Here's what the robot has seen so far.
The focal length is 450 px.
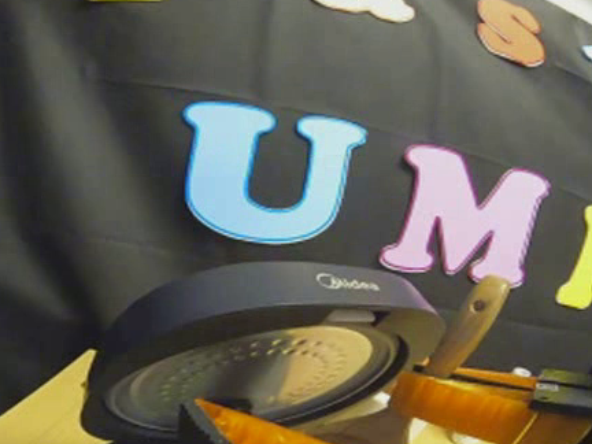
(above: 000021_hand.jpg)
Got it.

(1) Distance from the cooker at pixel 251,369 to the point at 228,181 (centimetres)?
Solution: 54.1 centimeters
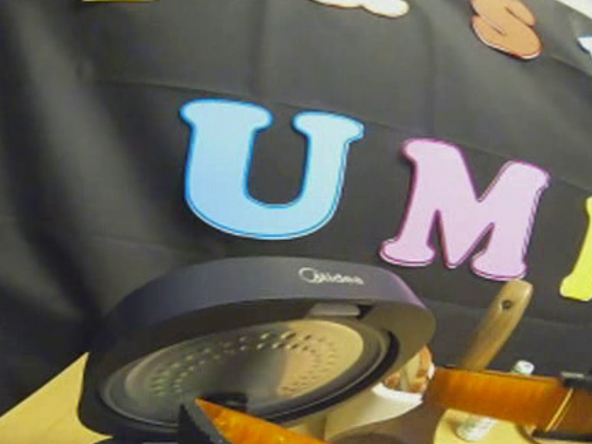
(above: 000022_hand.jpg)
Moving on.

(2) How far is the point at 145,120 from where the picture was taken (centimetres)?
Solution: 76.5 centimeters
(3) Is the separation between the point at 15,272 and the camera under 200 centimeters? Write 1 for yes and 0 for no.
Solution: 1
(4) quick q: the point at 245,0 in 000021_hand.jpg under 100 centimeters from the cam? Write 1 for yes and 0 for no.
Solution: 1
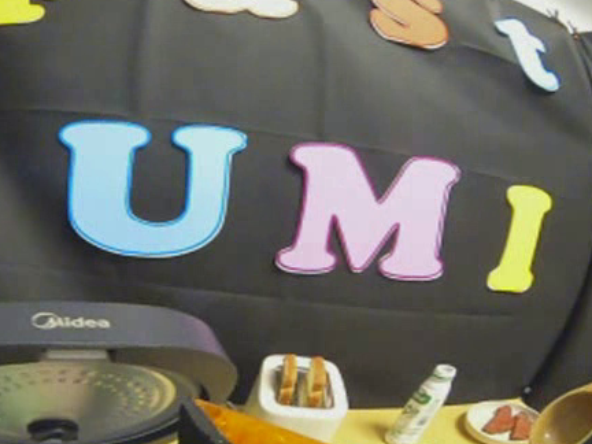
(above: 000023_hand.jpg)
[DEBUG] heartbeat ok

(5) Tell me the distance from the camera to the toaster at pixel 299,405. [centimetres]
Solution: 57.1 centimeters
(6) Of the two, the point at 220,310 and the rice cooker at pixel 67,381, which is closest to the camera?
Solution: The rice cooker at pixel 67,381
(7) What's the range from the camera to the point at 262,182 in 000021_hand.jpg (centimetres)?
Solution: 80.5 centimeters
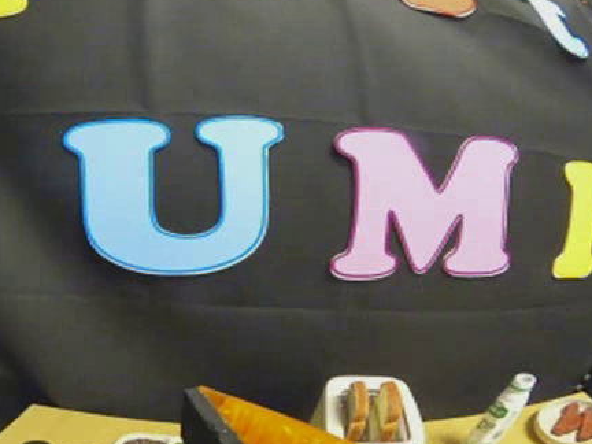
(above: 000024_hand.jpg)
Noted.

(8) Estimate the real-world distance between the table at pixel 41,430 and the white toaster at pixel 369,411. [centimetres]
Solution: 59.3 centimeters
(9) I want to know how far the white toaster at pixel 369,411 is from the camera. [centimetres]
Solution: 53.8 centimeters
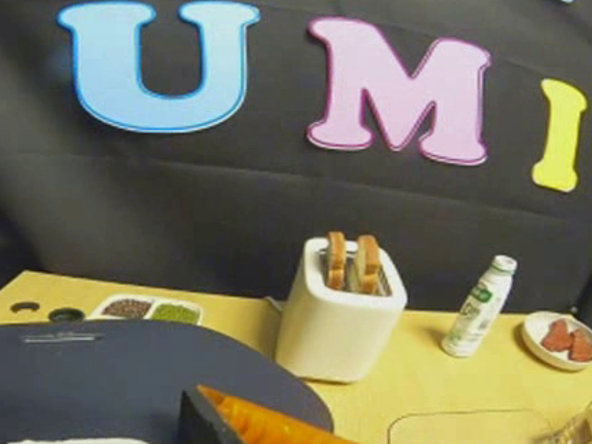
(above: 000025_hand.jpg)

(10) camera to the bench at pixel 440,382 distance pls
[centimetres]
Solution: 59.9 centimeters
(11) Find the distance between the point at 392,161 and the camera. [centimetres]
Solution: 79.0 centimeters
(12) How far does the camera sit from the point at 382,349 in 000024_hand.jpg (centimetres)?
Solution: 75.4 centimeters
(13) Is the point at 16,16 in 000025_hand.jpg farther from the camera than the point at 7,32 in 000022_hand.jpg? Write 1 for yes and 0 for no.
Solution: 0
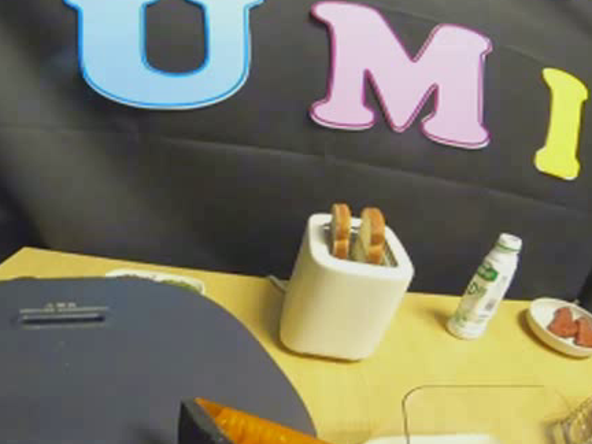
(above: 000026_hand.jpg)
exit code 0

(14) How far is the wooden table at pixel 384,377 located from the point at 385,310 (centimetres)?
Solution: 9.5 centimeters
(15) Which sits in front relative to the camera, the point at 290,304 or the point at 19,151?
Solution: The point at 290,304
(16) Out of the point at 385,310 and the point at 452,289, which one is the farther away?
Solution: The point at 452,289
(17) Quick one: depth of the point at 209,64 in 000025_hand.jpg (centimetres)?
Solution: 67.0 centimeters
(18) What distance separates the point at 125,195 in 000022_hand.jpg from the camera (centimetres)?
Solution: 77.5 centimeters
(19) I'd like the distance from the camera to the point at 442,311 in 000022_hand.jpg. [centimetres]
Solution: 87.8 centimeters
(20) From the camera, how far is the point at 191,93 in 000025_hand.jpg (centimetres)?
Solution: 68.1 centimeters
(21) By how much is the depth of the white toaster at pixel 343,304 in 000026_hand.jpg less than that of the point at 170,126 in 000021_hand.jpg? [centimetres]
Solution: 25.7 centimeters
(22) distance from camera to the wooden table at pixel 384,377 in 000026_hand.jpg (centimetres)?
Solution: 51.5 centimeters
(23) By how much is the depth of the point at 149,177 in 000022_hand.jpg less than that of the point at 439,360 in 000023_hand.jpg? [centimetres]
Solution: 15.4 centimeters
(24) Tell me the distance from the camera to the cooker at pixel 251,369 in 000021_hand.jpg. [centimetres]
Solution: 30.4 centimeters
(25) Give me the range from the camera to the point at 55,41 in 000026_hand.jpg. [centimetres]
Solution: 60.5 centimeters
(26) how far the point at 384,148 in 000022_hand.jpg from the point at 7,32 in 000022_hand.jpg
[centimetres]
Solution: 81.8 centimeters
